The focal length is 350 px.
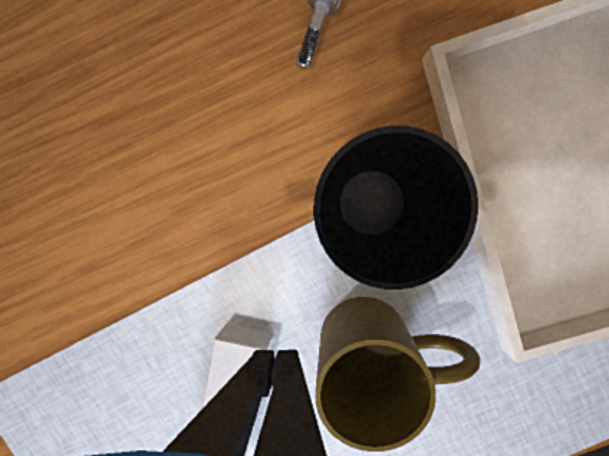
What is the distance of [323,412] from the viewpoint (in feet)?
0.634

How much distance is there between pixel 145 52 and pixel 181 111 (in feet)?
0.156

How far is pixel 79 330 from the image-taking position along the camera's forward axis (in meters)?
0.287

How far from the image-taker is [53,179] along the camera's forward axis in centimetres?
27.6

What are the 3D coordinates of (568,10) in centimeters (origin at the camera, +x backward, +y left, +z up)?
(-21.0, -16.5, 13.6)

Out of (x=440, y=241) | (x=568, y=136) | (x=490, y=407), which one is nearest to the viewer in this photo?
(x=440, y=241)

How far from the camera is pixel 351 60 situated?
0.248 m

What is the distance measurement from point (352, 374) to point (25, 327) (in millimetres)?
266

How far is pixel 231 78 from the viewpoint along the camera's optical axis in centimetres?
25.6

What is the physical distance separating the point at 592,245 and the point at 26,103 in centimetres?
43.1

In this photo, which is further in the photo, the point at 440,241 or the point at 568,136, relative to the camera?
the point at 568,136

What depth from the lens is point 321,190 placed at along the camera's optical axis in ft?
0.515

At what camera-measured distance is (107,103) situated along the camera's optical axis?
0.873ft

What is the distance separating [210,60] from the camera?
0.842 ft

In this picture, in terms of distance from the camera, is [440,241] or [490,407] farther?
[490,407]

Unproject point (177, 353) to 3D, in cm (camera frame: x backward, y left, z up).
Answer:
(-28.0, 10.1, -10.1)

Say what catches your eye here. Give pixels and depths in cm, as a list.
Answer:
- tray [579,159]: 23.6 cm
- cup [395,207]: 25.0 cm
- mug [379,377]: 25.9 cm
- bolt [323,6]: 23.1 cm

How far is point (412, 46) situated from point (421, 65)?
1.4cm
